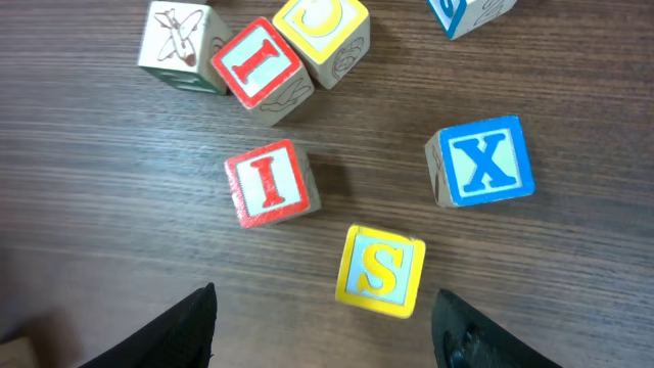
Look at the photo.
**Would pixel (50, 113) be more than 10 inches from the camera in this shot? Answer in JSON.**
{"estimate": false}

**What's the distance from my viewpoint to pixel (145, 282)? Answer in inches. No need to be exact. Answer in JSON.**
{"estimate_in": 7}

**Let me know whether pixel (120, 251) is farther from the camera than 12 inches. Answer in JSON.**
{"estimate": false}

